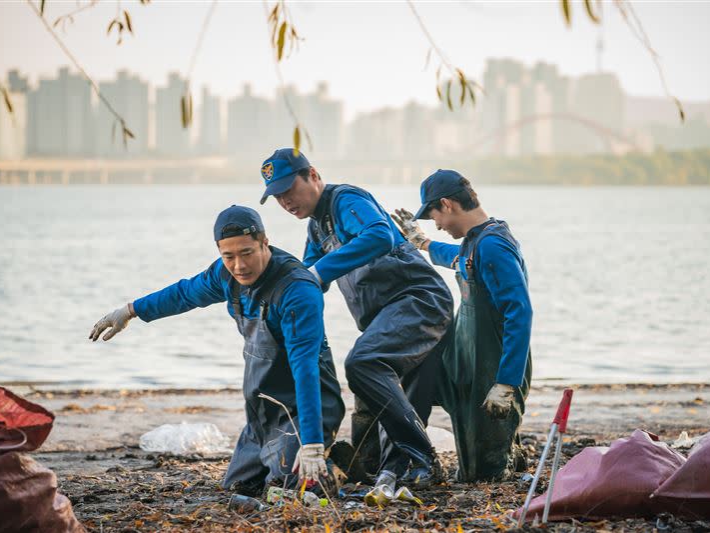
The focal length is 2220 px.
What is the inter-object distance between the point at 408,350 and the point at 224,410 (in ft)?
25.1

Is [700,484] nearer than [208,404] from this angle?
Yes

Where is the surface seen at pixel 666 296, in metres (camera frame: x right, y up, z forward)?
(8.54, -0.82, 60.86)

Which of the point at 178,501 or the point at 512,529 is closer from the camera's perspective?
the point at 512,529

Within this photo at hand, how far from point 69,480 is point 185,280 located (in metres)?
1.57

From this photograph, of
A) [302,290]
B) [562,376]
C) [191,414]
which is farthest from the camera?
[562,376]

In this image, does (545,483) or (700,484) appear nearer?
(700,484)

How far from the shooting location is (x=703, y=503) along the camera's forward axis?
8.72 m

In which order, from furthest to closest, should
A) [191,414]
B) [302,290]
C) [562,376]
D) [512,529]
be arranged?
1. [562,376]
2. [191,414]
3. [302,290]
4. [512,529]

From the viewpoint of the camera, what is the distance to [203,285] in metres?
11.4

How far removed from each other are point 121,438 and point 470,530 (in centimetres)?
735

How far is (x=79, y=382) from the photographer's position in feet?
86.3

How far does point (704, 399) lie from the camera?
806 inches

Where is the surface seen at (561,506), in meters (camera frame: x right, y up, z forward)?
(0.87, -1.01, 9.32)

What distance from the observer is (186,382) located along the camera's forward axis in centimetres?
2598

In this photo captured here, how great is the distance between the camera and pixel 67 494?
11502mm

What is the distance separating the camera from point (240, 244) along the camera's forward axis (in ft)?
34.8

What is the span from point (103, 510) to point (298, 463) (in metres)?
0.98

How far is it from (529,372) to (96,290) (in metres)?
52.2

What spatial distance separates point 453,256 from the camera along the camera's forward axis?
12622 mm

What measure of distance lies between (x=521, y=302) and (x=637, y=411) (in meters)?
8.31

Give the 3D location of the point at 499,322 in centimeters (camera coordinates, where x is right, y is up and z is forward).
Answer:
(76, -29, 1169)

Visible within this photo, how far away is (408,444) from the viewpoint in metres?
11.6
